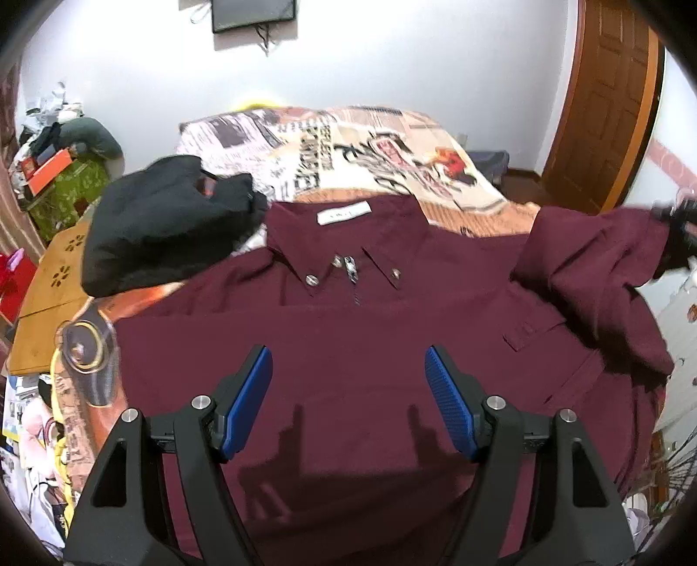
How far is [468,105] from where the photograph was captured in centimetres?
127.9

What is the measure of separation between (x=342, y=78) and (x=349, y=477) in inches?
59.73

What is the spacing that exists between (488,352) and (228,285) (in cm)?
25.7

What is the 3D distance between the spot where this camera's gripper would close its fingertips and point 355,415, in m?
0.071

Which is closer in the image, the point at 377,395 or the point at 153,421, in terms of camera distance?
the point at 153,421

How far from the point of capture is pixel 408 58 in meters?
1.027

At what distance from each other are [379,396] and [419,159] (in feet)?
1.854

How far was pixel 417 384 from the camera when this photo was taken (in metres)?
0.190

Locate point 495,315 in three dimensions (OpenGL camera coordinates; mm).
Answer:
(140, -31, -230)

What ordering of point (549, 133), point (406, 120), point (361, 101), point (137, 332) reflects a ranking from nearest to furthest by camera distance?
1. point (137, 332)
2. point (406, 120)
3. point (361, 101)
4. point (549, 133)

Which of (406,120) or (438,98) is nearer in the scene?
(406,120)

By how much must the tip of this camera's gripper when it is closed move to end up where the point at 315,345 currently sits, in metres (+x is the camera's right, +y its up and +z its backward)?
(-0.028, -0.016, -0.085)

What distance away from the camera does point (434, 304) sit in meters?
0.250

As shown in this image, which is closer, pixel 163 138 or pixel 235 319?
pixel 235 319

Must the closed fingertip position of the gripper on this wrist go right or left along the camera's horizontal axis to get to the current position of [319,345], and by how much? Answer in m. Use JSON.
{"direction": "left", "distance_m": 0.024}

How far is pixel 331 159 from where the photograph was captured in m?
0.526

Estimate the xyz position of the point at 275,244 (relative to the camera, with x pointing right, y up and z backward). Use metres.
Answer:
(-0.077, 0.041, -0.271)

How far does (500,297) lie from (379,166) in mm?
356

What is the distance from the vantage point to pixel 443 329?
22.6 centimetres

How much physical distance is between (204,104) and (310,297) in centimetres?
139.5

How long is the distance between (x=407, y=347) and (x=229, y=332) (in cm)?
15.4

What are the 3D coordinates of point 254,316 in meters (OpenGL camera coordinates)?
(-0.085, -0.030, -0.230)

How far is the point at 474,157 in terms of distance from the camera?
1338 millimetres

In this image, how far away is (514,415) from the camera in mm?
63

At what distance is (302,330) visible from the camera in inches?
8.82

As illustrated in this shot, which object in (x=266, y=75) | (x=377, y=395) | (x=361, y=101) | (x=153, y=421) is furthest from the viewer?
(x=361, y=101)

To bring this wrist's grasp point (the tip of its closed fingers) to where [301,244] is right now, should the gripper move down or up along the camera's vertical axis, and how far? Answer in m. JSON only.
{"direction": "up", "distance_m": 0.075}
